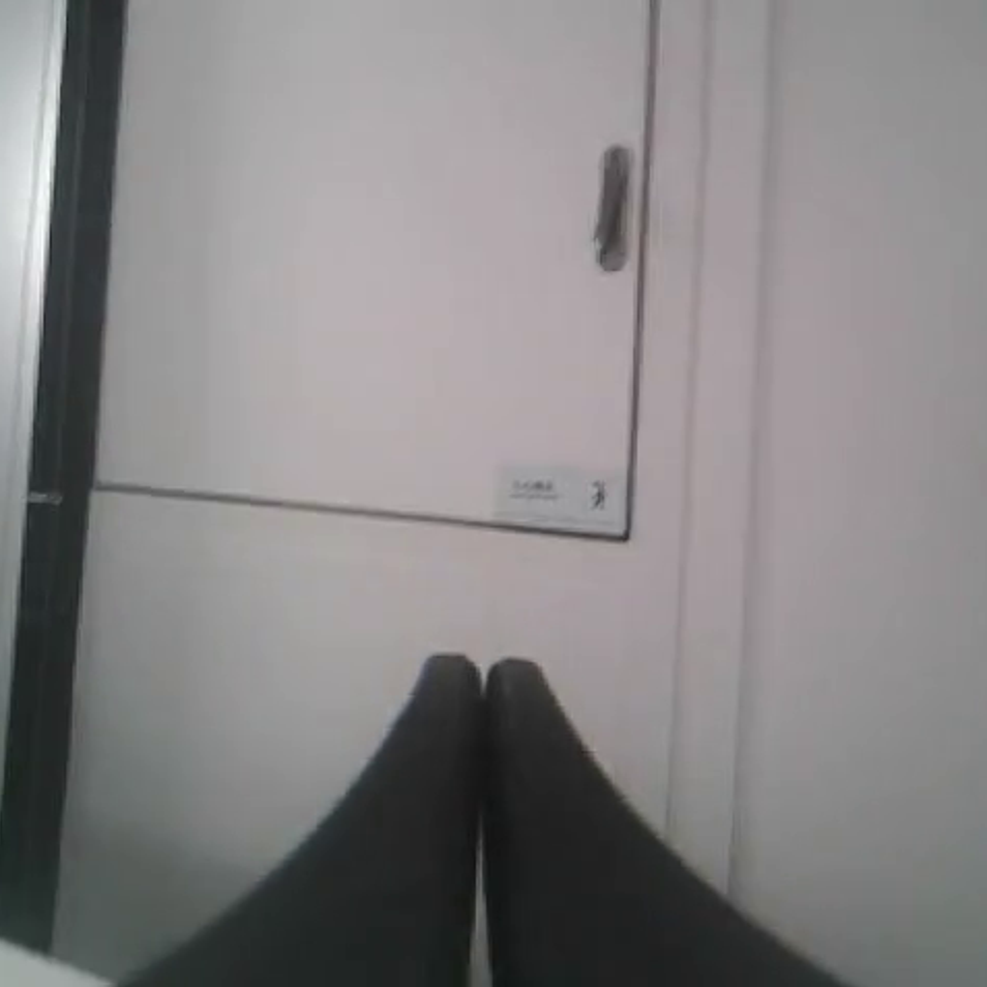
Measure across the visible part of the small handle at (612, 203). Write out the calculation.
True span ~ 14.4 cm
Edge pixels: (610, 272), (614, 145)
Span in the image = sqrt((614 - 610)**2 + (272 - 145)**2) = 127 px
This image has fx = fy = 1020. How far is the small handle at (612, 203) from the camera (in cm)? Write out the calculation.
Distance from the camera = focal length * true span / span in the image = 1020 * 14.4 / 127 = 115.7 cm
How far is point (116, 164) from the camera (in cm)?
149.8
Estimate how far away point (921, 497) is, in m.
1.046
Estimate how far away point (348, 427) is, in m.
1.326
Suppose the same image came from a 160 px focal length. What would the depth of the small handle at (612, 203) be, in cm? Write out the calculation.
Distance from the camera = focal length * true span / span in the image = 160 * 14.4 / 127 = 18.1 cm
